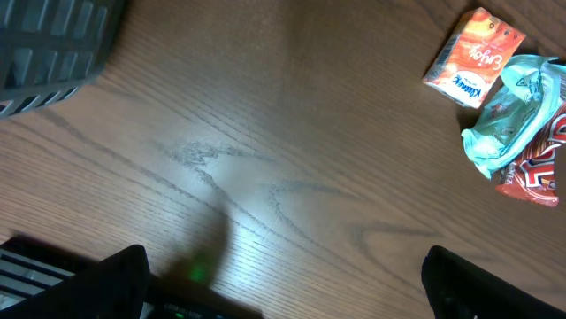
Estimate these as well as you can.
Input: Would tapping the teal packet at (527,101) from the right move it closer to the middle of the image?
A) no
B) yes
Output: B) yes
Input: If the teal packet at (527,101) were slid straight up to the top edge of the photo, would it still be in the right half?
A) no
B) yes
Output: B) yes
